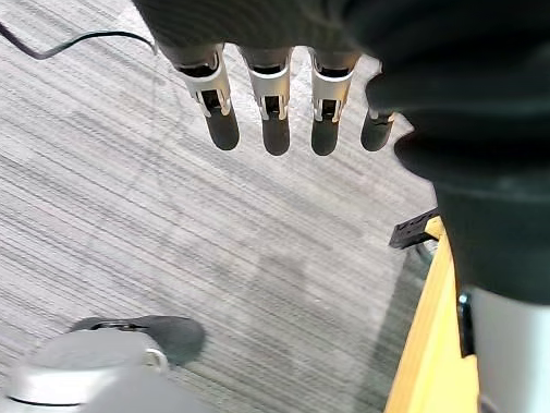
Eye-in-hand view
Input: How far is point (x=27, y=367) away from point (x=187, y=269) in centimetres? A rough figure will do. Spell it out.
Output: thirty-four centimetres
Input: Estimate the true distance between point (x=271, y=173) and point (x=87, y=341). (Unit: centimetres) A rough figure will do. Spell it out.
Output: forty-three centimetres
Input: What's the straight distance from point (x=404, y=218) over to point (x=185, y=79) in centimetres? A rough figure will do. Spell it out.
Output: sixty-two centimetres
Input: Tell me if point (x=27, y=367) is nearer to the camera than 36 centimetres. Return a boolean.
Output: true
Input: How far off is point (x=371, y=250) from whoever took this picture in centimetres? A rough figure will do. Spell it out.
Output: sixty-three centimetres
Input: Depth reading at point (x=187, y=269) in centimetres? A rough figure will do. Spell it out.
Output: fifty-six centimetres
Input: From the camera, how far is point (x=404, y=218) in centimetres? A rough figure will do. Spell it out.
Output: sixty-six centimetres
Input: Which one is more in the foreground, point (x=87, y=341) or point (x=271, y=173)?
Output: point (x=87, y=341)
